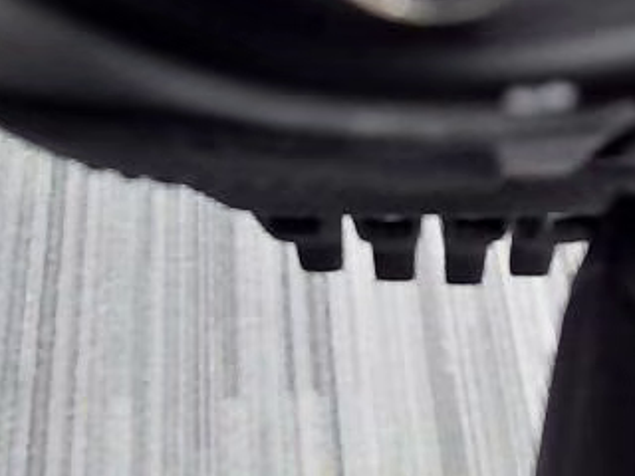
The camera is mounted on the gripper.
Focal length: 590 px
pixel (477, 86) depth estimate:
5 cm
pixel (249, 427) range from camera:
53 cm
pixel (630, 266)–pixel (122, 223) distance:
56 cm
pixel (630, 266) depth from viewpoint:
5 cm
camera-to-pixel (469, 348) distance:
62 cm
